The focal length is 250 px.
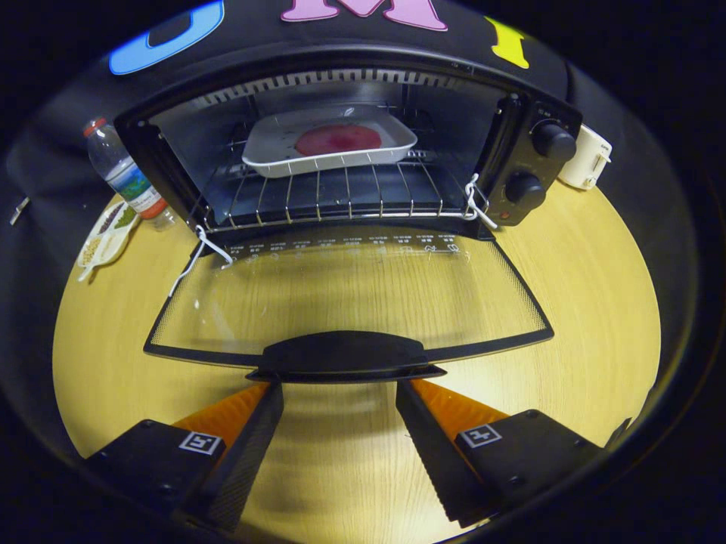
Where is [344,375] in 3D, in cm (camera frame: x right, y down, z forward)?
(-0.9, 6.6, 12.7)

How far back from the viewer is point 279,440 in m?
0.137

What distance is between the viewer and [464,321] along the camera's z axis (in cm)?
19.0

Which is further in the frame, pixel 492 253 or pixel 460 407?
pixel 492 253

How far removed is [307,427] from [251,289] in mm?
135

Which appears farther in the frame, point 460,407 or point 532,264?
point 532,264

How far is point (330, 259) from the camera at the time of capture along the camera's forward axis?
20.8cm

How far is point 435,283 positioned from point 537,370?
0.143 m

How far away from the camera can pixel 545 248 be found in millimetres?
236

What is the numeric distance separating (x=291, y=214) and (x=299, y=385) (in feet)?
0.506

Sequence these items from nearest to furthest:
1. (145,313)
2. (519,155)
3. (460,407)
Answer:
(460,407)
(519,155)
(145,313)

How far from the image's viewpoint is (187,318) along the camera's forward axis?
0.175 m

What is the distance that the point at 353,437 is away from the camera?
0.143 metres

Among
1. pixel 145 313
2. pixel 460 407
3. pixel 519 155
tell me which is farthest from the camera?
pixel 145 313

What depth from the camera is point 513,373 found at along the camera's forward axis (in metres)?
0.171

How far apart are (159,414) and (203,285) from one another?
0.509 feet

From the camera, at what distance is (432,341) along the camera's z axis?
7.16 inches

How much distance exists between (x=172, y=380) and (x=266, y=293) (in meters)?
0.131

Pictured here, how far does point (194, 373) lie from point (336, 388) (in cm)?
12.1

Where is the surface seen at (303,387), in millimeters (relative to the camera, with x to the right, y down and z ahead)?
(-42, 97, 159)

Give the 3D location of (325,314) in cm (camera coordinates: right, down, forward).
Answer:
(-2.9, 3.8, 18.7)

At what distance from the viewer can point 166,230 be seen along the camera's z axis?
0.238 metres

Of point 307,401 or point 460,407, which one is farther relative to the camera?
point 307,401
